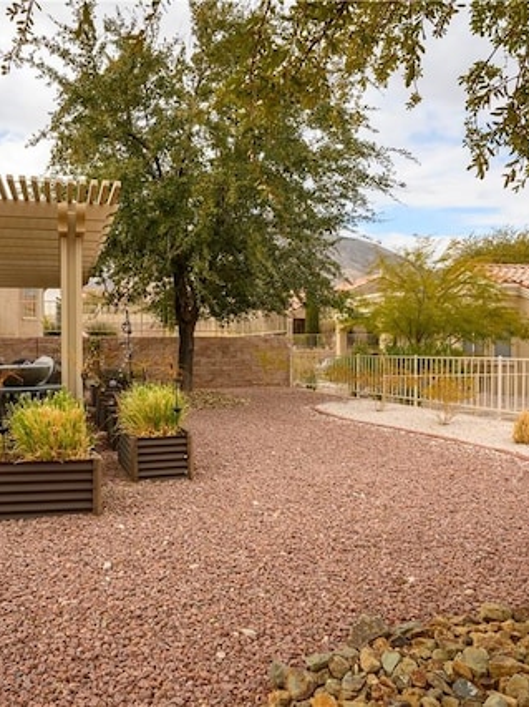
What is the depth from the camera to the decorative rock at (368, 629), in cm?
268.8
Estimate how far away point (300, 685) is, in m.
2.312
